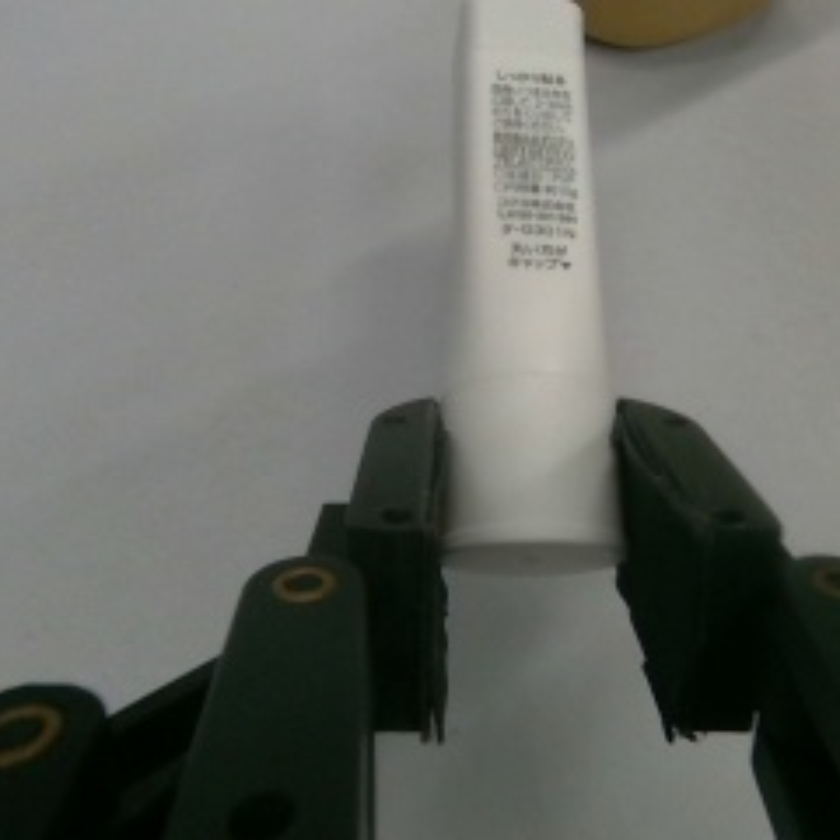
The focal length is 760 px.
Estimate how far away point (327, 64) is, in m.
0.173
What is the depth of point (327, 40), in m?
0.176
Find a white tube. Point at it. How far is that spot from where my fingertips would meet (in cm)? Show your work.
Where the fingertips would meet: at (518, 463), depth ~ 11.2 cm
White tube: at (523, 264), depth ~ 8.7 cm
Forward = object depth - fingertip depth = 8.7 - 11.2 = -2.5 cm
Right of the fingertips ~ -0.2 cm
Down from the fingertips ~ -2.4 cm
Total distance = sqrt(forward**2 + right**2 + down**2) = sqrt((-2.5)**2 + (-0.2)**2 + (-2.4)**2) = 3.5 cm
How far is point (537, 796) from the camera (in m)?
0.122
